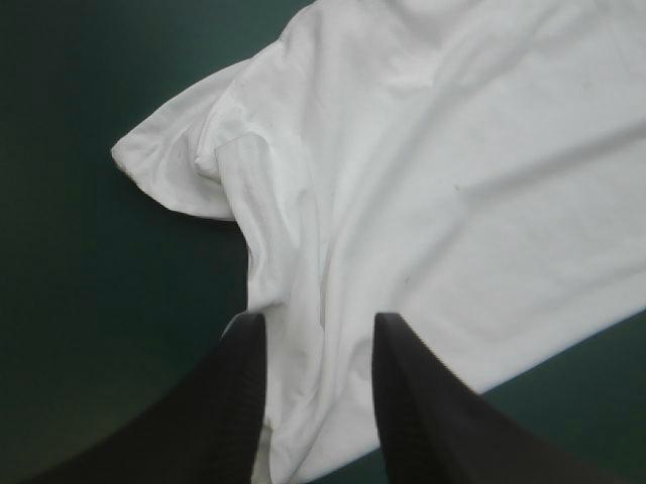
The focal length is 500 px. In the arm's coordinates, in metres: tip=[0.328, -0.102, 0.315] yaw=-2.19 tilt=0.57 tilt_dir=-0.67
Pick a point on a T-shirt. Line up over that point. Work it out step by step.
T-shirt: at (431, 161)
Spot straight below the gripper: (314, 330)
Gap right in the picture ~ 0.091 m
Gap up in the picture ~ 0.119 m
Picture right, in the arm's axes = (cos(yaw), sin(yaw)) = (cos(-2.19), sin(-2.19)) = (-0.580, -0.814)
Picture up, in the arm's axes = (-sin(yaw), cos(yaw)) = (0.814, -0.580)
Move = gap right * picture right + gap up * picture up = 0.091 * (-0.580, -0.814) + 0.119 * (0.814, -0.580) = (0.044, -0.143) m
Target = tip + move = (0.328, -0.102) + (0.044, -0.143) = (0.372, -0.245) m
Distance to move = sqrt(0.044**2 + (-0.143)**2) = 0.150 m
Lined up already (within 0.02 m)? 0.150 >= 0.02, so no
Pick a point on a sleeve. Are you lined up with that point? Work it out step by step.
Sleeve: at (155, 153)
Spot straight below the gripper: (314, 330)
Gap right in the picture ~ -0.110 m
Gap up in the picture ~ 0.128 m
Picture right, in the arm's axes = (cos(yaw), sin(yaw)) = (cos(-2.19), sin(-2.19)) = (-0.580, -0.814)
Picture up, in the arm's axes = (-sin(yaw), cos(yaw)) = (0.814, -0.580)
Move = gap right * picture right + gap up * picture up = -0.110 * (-0.580, -0.814) + 0.128 * (0.814, -0.580) = (0.168, 0.015) m
Target = tip + move = (0.328, -0.102) + (0.168, 0.015) = (0.496, -0.087) m
Distance to move = sqrt(0.168**2 + 0.015**2) = 0.169 m
Lined up (within 0.02 m)? 0.169 >= 0.02, so no
